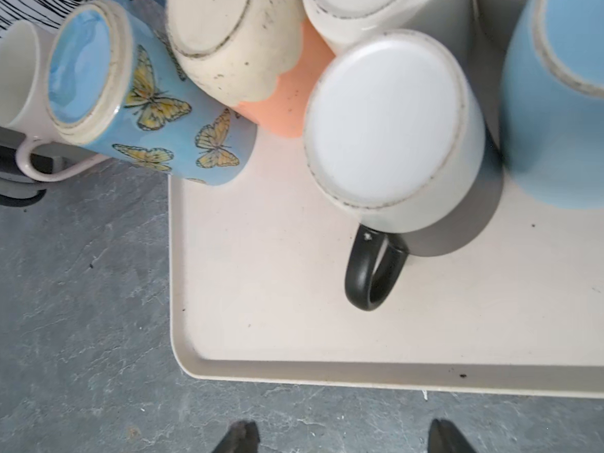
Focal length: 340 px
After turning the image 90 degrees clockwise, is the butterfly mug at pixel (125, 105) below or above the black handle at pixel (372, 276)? above
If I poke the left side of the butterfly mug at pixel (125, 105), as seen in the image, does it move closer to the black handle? yes
